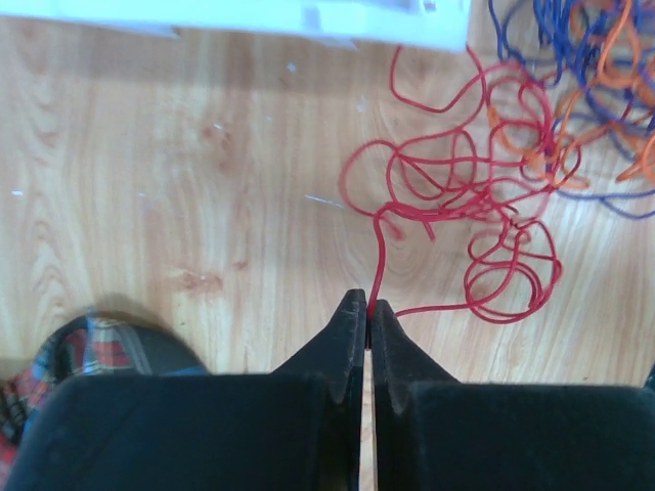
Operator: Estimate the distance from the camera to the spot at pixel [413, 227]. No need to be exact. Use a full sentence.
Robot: The estimated depth of the spot at pixel [413, 227] from the camera is 10 in.
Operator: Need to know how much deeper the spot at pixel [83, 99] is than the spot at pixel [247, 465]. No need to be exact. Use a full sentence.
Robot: Behind the spot at pixel [247, 465], at a greater camera distance, sits the spot at pixel [83, 99], by 9 in.
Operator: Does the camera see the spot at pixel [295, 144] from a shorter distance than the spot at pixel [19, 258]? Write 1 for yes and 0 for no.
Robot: 1
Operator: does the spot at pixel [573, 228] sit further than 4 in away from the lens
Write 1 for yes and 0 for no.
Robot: 1
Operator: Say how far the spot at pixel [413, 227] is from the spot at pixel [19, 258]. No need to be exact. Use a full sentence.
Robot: The spot at pixel [413, 227] and the spot at pixel [19, 258] are 10 in apart.
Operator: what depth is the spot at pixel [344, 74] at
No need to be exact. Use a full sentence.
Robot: The spot at pixel [344, 74] has a depth from the camera of 9 in.
